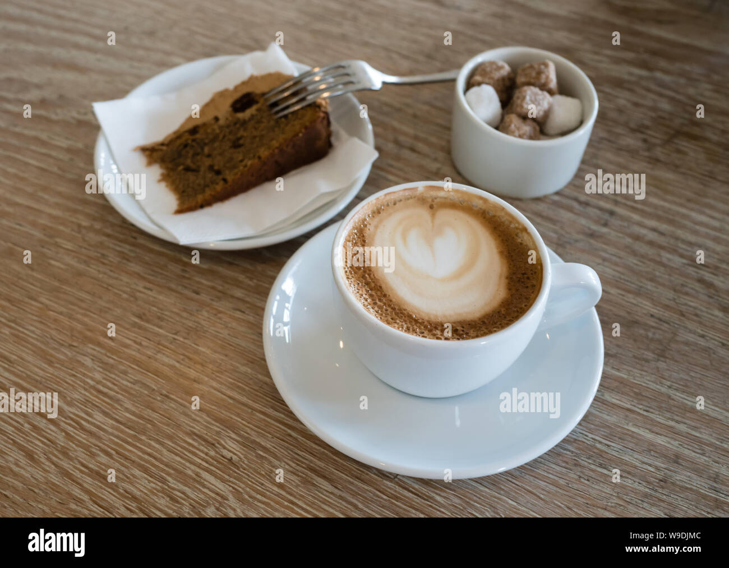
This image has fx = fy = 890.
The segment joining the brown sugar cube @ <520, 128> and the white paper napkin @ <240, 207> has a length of 154 millimetres.
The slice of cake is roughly 56 millimetres across.
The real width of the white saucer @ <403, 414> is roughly 139 millimetres.
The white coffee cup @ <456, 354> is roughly 90 millimetres across.
